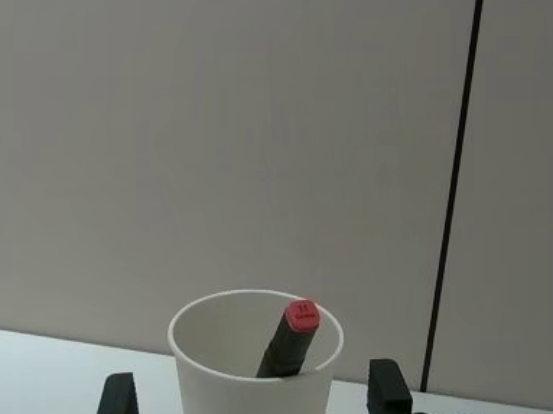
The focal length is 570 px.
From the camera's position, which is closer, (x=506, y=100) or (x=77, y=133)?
(x=506, y=100)

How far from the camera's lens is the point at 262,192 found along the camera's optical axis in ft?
1.316

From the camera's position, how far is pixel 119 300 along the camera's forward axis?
457mm

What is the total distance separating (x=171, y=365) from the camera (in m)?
0.452

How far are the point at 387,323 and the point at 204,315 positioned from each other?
162 mm

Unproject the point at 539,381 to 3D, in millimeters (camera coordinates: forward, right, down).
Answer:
(410, 185, 124)

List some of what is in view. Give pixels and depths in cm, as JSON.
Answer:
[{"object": "red-capped marker", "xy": [289, 338], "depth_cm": 23.5}]

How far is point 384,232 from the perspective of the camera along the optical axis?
39.4cm

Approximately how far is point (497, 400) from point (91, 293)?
323 millimetres

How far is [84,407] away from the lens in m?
0.399

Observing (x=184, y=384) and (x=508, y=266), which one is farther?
(x=508, y=266)

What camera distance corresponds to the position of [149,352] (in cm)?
46.8

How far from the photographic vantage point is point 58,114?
41.0cm

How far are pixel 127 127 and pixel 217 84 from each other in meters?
0.075

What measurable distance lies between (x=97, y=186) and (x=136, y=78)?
9.0 cm

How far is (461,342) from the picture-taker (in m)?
0.411

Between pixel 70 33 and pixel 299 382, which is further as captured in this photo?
pixel 70 33

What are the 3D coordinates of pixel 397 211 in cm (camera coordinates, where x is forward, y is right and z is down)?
(38.7, 8.1, 0.3)
